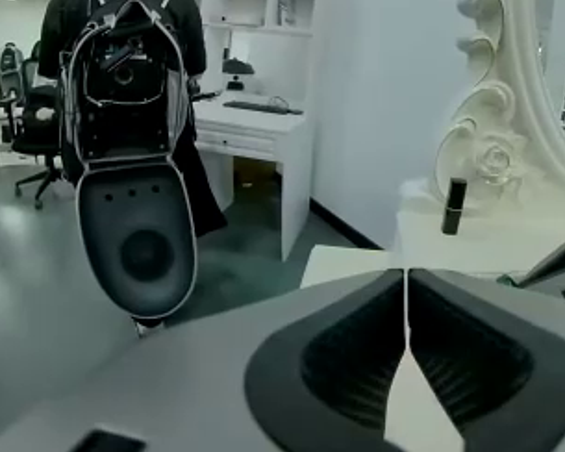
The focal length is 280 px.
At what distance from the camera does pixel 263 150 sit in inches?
55.82

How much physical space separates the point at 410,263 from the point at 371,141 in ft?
4.255

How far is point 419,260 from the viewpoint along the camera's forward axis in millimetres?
285

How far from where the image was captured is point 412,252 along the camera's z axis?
0.297 metres

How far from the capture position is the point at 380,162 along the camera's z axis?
1.424 meters

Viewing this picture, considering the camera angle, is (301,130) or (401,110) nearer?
(401,110)

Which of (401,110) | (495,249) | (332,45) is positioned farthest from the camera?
(332,45)

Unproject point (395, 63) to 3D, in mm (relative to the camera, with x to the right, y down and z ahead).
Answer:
(513, -794, 1145)

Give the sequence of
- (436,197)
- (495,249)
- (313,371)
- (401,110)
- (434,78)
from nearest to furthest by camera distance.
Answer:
1. (313,371)
2. (495,249)
3. (436,197)
4. (434,78)
5. (401,110)

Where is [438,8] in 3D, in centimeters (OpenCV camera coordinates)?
(62.6, -96.4, 85.4)

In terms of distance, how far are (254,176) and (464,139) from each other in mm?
2307

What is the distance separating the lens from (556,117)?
233 mm

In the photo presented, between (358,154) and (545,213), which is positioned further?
(358,154)

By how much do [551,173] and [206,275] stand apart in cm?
166.3

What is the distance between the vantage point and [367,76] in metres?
1.318

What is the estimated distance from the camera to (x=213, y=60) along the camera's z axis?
174.6 cm

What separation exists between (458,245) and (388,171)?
1188 mm

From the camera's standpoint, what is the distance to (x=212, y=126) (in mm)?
1463

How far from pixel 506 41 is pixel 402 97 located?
1.079m

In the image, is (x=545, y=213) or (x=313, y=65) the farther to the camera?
(x=313, y=65)

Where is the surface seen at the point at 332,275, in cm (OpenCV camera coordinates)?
(6.9, 7.3, 42.2)

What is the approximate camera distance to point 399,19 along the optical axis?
1040 mm

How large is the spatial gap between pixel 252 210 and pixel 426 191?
6.355 ft
